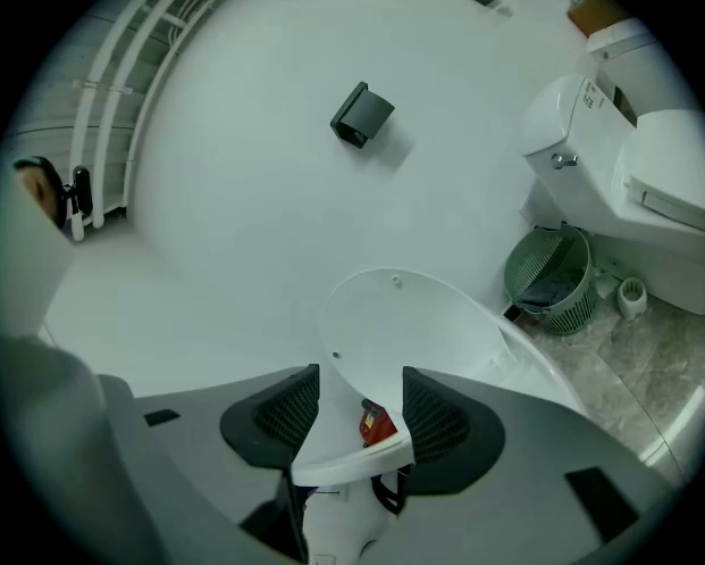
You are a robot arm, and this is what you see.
Question: What's the range from the camera to point <231, 359>?
(A) 2937 millimeters (B) 717 millimeters (C) 1452 millimeters
Answer: (B) 717 millimeters

Question: What's the distance to point <221, 314> from the camera position?
(A) 1910 millimeters (B) 870 millimeters (C) 396 millimeters
Answer: (B) 870 millimeters

Question: Determine the distance from point <416, 334> to point <367, 164>.
(A) 385 millimeters (B) 179 millimeters (C) 563 millimeters (D) 262 millimeters
Answer: (C) 563 millimeters

Question: Tell me which of point <278, 234> and point <394, 158> sits nearer to the lens.
(A) point <394, 158> (B) point <278, 234>
Answer: (A) point <394, 158>

